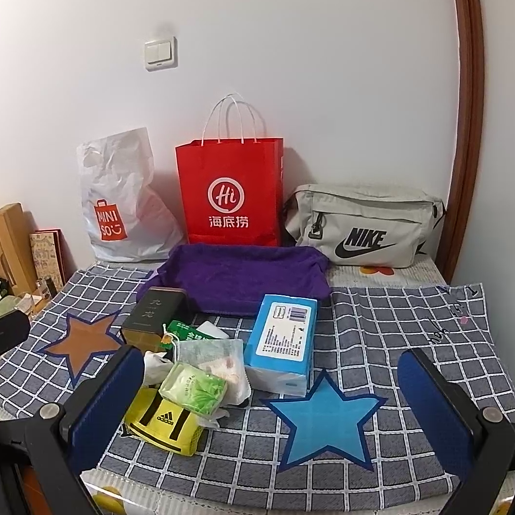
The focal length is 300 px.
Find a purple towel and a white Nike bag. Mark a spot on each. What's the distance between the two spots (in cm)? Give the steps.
Purple towel: pixel (223, 279), depth: about 64.5 cm
White Nike bag: pixel (352, 224), depth: about 65.4 cm
Offset across the image: about 31.3 cm
Depth offset = 65.4 - 64.5 = 0.9 cm
Distance = sqrt(offset across the image^2 + depth offset^2) = sqrt(31.3^2 + 0.9^2) = 31.3 cm
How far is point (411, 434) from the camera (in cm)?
31.7
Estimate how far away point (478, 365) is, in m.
0.396
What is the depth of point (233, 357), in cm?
38.0
